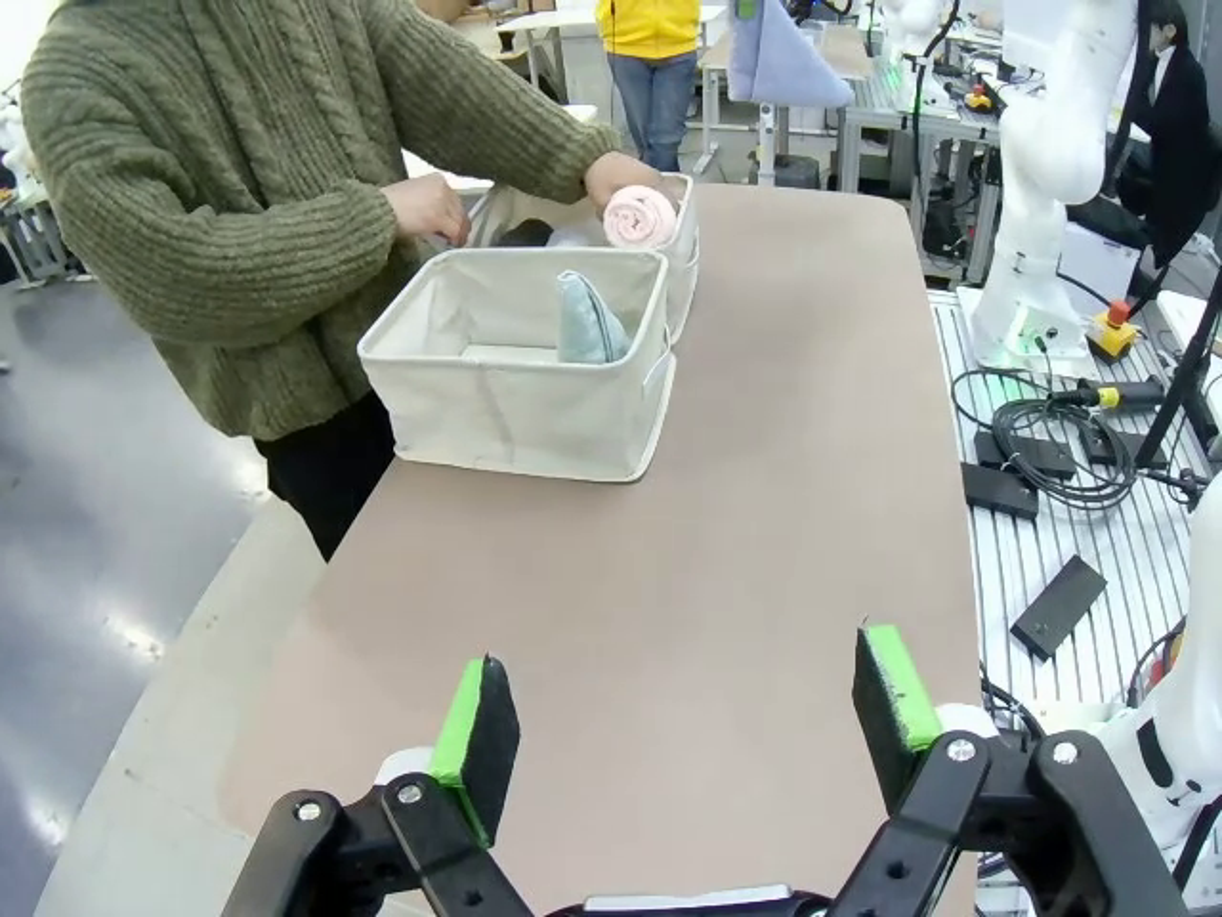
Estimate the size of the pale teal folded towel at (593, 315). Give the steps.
Physical size ≈ 6.9 cm
Opposite edges: (593, 285), (593, 363)
Size in the image = 363 - 285 = 78 px
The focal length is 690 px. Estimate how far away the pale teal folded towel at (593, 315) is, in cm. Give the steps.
Distance = focal length * physical size / size in the image = 690 * 6.9 / 78 = 61.0 cm
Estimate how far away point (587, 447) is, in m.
0.65
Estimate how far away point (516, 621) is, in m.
0.57
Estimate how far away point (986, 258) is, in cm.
234.6
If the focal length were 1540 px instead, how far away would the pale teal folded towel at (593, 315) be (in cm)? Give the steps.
Distance = focal length * physical size / size in the image = 1540 * 6.9 / 78 = 136.2 cm
